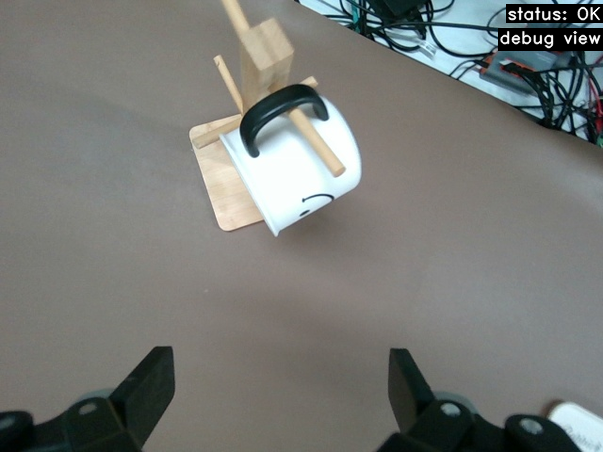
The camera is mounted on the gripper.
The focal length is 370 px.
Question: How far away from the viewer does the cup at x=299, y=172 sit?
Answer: ~10.6 inches

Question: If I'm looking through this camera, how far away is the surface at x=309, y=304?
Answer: ~21.7 inches

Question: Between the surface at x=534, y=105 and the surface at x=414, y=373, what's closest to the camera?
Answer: The surface at x=414, y=373

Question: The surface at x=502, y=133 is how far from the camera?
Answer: ~24.2 inches

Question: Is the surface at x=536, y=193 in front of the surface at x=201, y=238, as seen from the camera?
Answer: No

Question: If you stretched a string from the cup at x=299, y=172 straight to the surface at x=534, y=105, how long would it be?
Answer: ~22.3 inches

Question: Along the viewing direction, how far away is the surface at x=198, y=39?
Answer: ~21.6 inches

